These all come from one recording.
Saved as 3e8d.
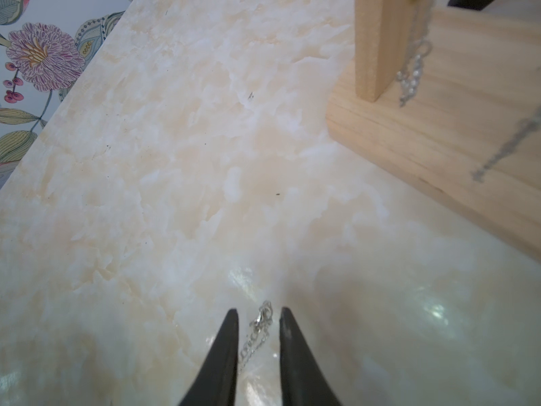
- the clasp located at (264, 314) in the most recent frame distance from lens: 0.13 m
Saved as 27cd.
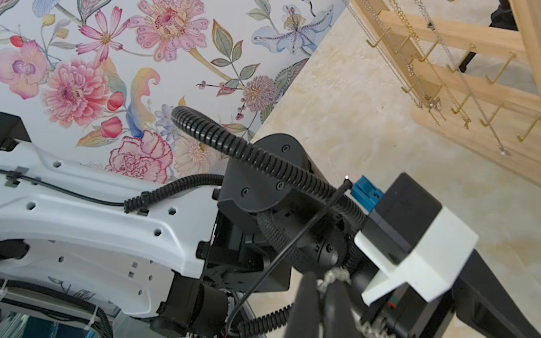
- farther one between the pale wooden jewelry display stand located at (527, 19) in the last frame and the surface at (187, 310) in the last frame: the surface at (187, 310) in the last frame
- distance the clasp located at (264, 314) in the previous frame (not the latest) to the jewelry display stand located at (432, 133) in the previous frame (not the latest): 0.12 m
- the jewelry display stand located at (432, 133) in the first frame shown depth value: 0.11 m
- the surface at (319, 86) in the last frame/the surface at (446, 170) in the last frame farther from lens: the surface at (319, 86) in the last frame
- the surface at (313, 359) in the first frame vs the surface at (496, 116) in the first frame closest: the surface at (313, 359) in the first frame
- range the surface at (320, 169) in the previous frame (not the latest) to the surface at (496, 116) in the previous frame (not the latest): 0.08 m
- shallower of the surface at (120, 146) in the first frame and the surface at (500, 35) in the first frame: the surface at (500, 35) in the first frame
